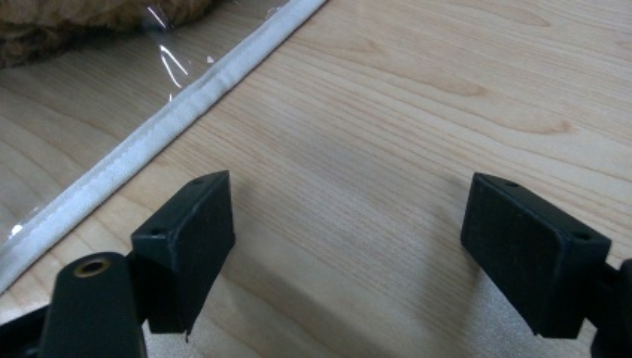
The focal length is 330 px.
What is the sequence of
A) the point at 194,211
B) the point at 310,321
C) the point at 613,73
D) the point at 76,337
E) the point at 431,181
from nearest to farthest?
the point at 76,337, the point at 194,211, the point at 310,321, the point at 431,181, the point at 613,73

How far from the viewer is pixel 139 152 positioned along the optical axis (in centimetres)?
11.7

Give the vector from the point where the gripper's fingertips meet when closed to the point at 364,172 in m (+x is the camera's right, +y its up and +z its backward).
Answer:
(0.009, 0.009, -0.004)

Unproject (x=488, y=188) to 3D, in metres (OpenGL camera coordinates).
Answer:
(0.044, -0.003, -0.081)

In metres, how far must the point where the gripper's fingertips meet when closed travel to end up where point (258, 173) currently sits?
0.03

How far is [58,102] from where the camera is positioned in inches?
5.21

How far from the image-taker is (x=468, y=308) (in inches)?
3.73

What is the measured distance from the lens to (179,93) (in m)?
0.13

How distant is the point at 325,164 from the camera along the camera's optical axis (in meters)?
0.12

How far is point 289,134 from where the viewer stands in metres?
0.12

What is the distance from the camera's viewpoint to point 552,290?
6.2 centimetres

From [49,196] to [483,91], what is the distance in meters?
0.17

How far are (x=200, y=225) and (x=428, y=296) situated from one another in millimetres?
69

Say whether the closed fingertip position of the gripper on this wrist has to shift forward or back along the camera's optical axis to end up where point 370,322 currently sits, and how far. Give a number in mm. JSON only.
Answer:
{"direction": "back", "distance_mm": 19}

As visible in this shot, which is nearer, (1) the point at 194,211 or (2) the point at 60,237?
(1) the point at 194,211

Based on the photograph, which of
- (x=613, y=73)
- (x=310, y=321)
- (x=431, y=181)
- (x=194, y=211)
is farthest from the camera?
(x=613, y=73)

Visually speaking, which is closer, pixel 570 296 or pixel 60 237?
pixel 570 296

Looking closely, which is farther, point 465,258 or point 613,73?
point 613,73

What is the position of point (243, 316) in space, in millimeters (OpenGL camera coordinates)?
(-21, -40, -94)

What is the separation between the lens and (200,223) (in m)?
0.07

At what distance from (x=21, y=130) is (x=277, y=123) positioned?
100 millimetres

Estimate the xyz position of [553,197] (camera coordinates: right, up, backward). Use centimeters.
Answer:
(8.3, -0.7, -11.2)

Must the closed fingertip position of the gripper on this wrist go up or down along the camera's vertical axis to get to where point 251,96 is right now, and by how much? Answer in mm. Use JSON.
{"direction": "up", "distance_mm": 41}

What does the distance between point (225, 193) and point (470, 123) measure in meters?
0.10

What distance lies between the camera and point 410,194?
11.2 cm

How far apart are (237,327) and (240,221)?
0.03m

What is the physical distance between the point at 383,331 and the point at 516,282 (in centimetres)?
3.8
